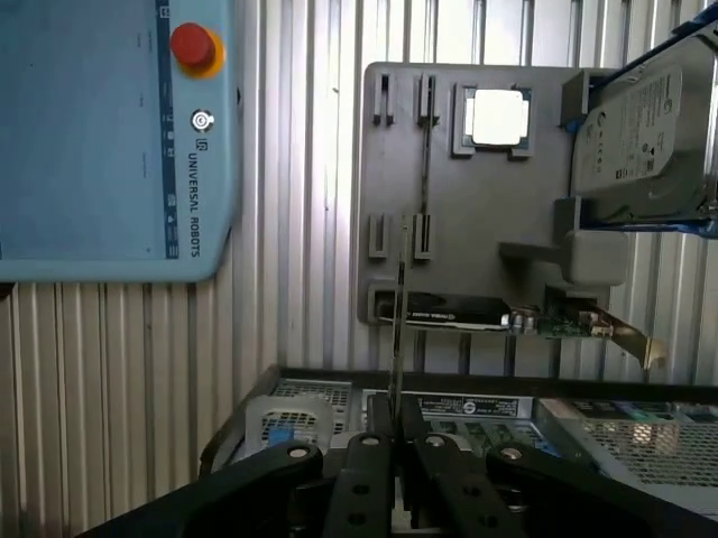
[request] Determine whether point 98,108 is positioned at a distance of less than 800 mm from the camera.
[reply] yes
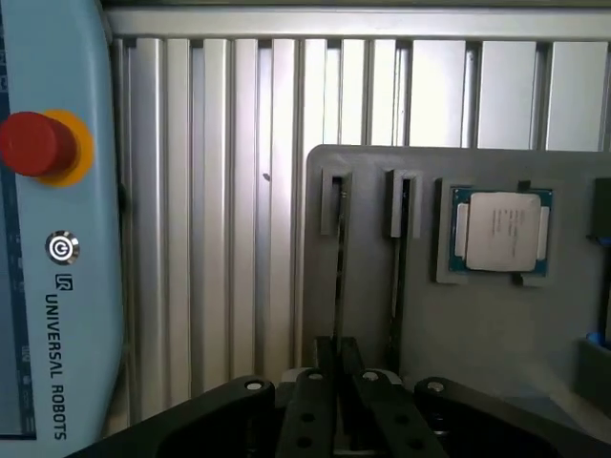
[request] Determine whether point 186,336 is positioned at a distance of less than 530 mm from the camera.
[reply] yes
